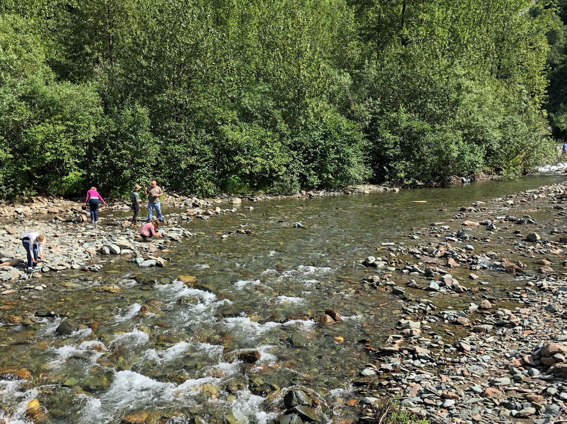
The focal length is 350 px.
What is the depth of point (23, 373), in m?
7.301
